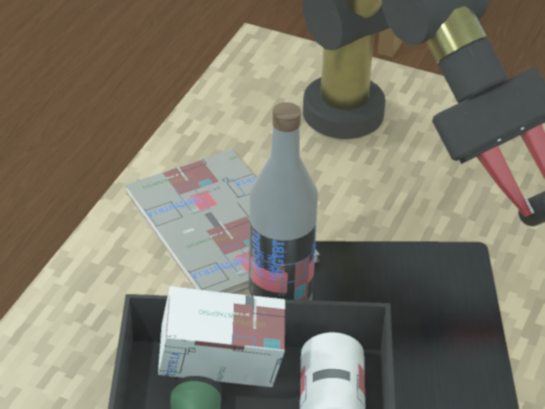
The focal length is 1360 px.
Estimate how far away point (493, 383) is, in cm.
155.4
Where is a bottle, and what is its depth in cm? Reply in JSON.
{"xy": [283, 216], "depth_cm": 148.4}
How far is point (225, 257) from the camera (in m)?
1.681
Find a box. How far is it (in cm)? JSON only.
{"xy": [222, 336], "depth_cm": 143.4}
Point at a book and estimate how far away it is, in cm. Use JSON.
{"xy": [203, 219], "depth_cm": 173.3}
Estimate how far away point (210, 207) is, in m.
1.751
